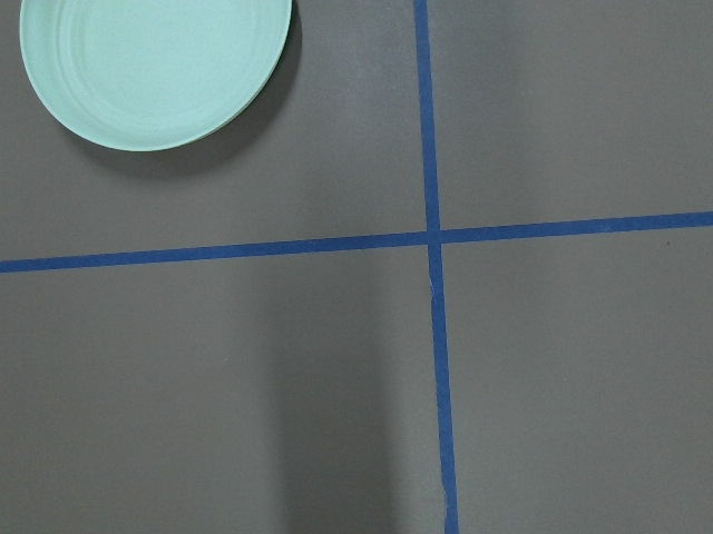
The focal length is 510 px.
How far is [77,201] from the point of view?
1.422ft

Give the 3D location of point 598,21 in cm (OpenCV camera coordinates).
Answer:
(18.1, -18.2, 38.3)

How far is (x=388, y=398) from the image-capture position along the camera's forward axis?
390 mm

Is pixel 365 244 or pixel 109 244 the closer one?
pixel 365 244

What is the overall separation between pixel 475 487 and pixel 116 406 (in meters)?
0.290

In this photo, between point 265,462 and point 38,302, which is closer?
point 265,462

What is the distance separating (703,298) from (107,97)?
1.594ft

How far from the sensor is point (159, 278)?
42.0 cm

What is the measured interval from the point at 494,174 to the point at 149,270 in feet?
0.934

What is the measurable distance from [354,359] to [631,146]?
25.8 cm

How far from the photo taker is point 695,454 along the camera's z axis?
358 mm

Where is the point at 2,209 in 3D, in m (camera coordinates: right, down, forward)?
(-0.306, -0.048, 0.443)

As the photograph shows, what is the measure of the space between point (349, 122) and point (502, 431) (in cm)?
26.2

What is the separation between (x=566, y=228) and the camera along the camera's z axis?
378 millimetres

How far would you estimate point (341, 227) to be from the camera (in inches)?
15.81

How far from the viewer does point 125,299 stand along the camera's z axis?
42.3cm

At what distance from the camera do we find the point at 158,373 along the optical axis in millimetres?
415

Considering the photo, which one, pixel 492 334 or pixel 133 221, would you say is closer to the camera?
pixel 492 334

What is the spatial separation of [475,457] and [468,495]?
28 mm

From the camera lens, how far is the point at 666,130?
1.222 feet

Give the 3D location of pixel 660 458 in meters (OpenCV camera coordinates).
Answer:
(0.214, 0.137, 0.361)
